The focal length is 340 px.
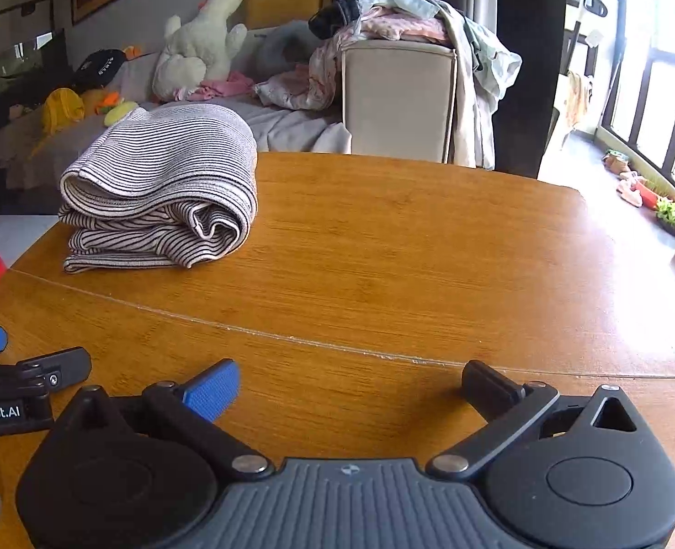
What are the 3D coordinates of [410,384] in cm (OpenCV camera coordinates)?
(3.3, 5.1, 14.9)

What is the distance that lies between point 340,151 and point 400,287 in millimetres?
600

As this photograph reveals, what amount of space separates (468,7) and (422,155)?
1.887 ft

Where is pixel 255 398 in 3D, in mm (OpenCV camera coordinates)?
(-38, 56, 145)

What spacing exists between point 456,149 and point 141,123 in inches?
27.99

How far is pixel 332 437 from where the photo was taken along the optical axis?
13.1 cm

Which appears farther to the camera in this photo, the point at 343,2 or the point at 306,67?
the point at 306,67

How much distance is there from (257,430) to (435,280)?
135 mm

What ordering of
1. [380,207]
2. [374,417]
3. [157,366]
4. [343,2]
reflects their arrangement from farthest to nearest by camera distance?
1. [343,2]
2. [380,207]
3. [157,366]
4. [374,417]

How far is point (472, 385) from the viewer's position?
0.120m

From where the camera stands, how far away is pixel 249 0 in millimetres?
1135

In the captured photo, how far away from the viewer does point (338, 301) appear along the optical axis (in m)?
0.193

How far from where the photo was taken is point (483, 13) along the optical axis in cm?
73.5

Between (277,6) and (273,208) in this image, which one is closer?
(273,208)

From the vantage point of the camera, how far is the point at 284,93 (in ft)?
2.757

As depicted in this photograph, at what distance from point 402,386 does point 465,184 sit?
0.237m

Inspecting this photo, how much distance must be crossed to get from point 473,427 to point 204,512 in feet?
0.404

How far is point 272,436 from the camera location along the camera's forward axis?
0.428 feet

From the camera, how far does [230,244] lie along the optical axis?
214 mm

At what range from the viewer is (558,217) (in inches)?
10.53

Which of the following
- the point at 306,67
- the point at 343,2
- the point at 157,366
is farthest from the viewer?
the point at 306,67

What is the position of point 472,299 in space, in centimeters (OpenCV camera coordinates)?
(8.0, 1.5, 19.1)

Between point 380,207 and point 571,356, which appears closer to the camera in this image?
point 571,356
